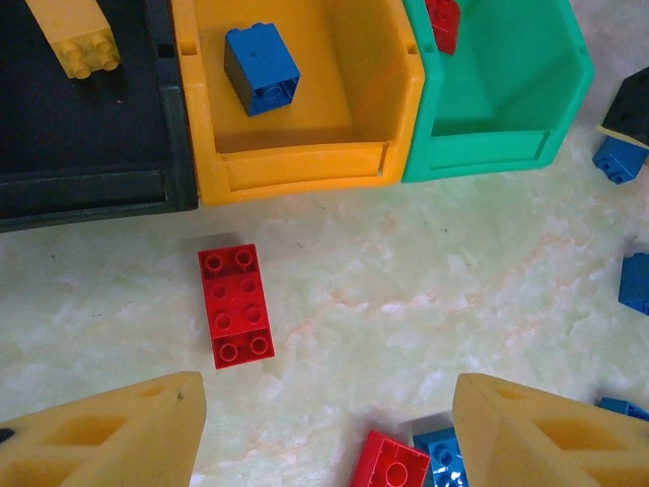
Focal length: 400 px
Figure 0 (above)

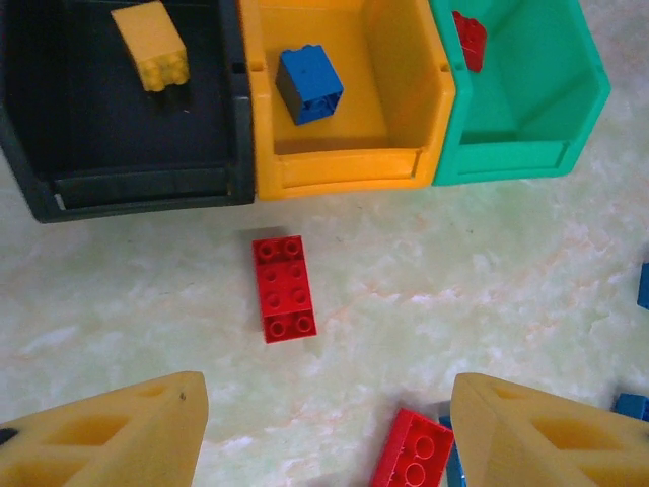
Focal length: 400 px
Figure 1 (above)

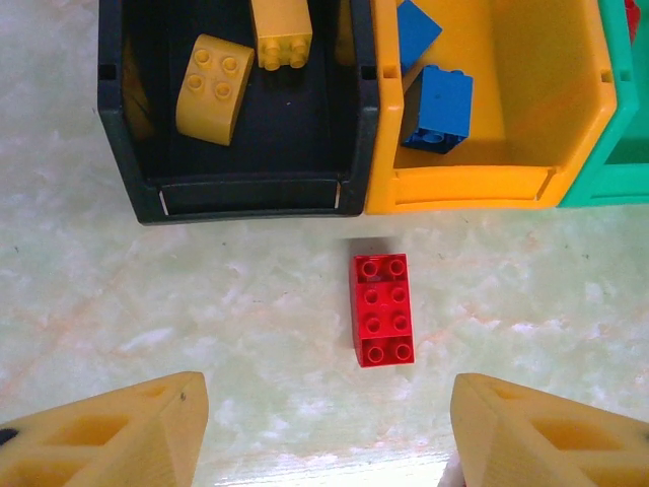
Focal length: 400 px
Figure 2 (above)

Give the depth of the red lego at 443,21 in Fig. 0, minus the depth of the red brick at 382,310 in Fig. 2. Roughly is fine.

3 inches

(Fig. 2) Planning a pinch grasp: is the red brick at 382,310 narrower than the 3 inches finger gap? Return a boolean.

True

